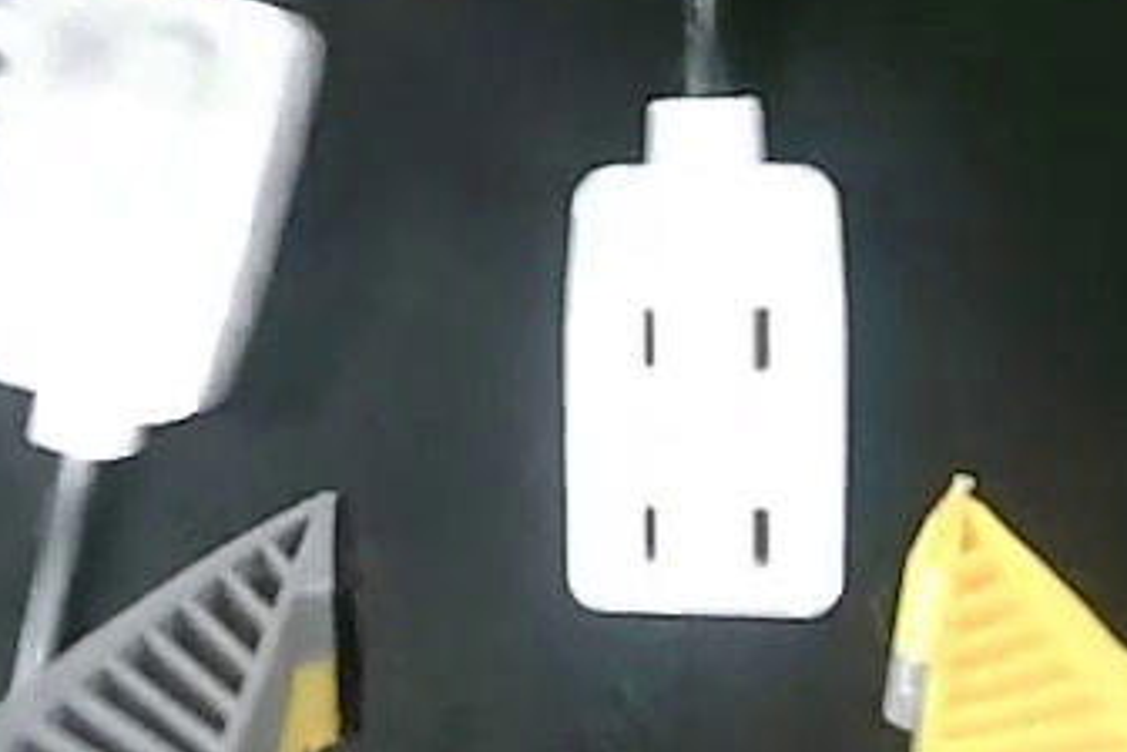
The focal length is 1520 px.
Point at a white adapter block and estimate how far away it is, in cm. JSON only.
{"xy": [709, 256], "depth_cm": 16.1}
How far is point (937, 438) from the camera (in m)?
0.18
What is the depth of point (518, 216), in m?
0.18
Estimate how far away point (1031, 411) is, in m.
0.18
